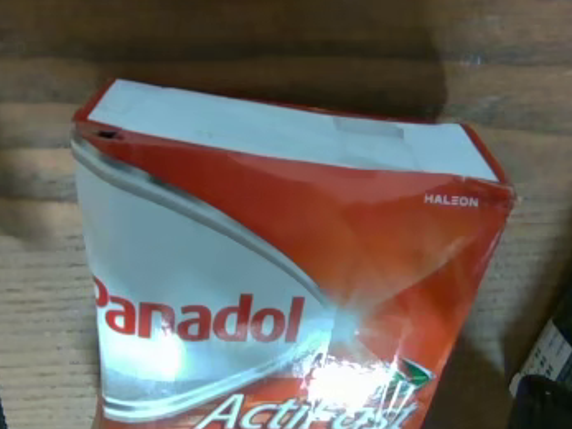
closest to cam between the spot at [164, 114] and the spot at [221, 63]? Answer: spot at [164, 114]
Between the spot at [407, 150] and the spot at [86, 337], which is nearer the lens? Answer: spot at [407, 150]
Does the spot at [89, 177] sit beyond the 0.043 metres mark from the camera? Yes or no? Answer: yes
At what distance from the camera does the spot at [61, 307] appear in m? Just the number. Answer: 0.127
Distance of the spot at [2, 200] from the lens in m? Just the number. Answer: 0.113
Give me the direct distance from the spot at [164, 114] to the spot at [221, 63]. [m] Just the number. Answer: 0.026
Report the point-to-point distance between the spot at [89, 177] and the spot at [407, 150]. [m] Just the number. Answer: 0.052
